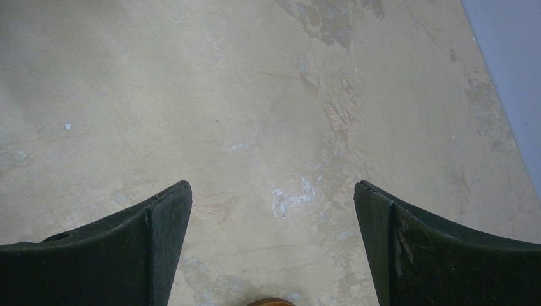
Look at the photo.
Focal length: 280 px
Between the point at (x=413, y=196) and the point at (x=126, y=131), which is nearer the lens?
The point at (x=126, y=131)
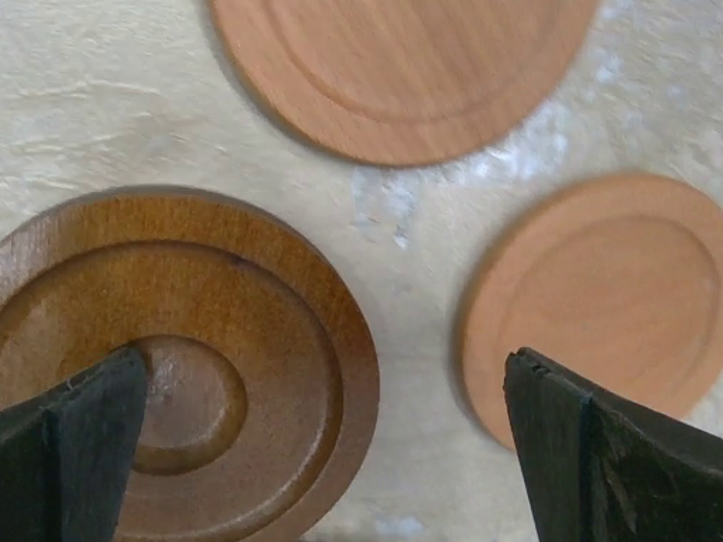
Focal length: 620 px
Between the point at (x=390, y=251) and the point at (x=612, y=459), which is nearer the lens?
The point at (x=612, y=459)
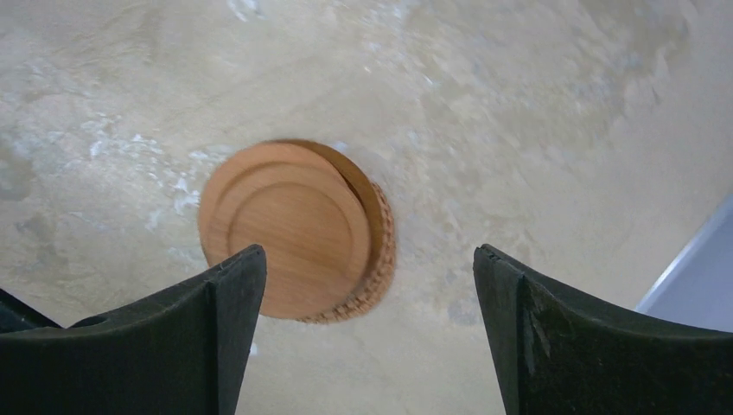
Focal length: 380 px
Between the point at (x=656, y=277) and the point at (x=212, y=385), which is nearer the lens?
The point at (x=212, y=385)
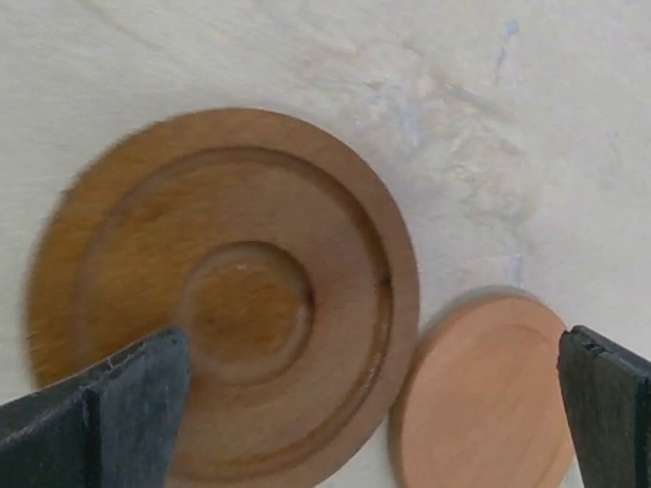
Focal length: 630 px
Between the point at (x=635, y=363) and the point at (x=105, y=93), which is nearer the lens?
The point at (x=635, y=363)
